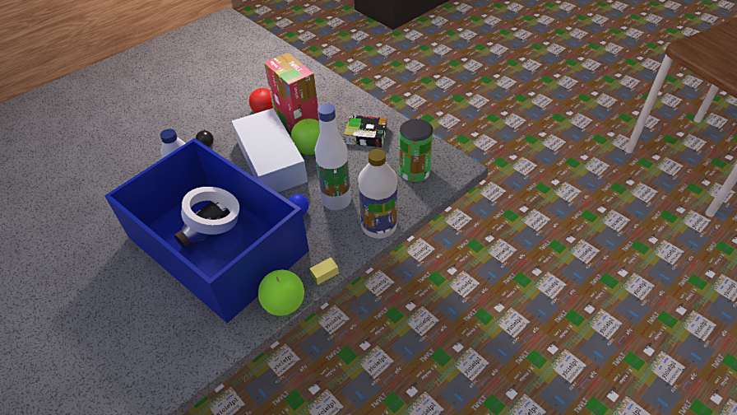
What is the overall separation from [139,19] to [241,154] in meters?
0.61

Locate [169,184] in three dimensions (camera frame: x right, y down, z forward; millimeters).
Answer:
(-393, -46, 1067)

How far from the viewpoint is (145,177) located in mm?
1014

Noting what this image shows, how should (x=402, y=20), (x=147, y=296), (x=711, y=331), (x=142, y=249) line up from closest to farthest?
(x=147, y=296) < (x=142, y=249) < (x=711, y=331) < (x=402, y=20)

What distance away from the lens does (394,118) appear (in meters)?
1.28

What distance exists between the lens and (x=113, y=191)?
3.209 feet

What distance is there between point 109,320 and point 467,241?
122.3 cm

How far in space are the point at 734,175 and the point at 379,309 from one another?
1.23 metres

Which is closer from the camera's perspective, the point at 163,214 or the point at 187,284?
the point at 187,284

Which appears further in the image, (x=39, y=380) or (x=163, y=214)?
(x=163, y=214)

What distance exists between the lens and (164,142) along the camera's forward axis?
106.2 cm

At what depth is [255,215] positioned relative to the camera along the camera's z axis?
3.546 ft

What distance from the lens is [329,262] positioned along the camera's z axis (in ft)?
3.21

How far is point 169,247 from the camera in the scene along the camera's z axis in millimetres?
887

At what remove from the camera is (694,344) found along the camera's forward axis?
158.5cm

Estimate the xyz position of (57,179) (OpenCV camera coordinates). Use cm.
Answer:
(-67.7, -6.0, 117.8)

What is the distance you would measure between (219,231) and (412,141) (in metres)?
0.40
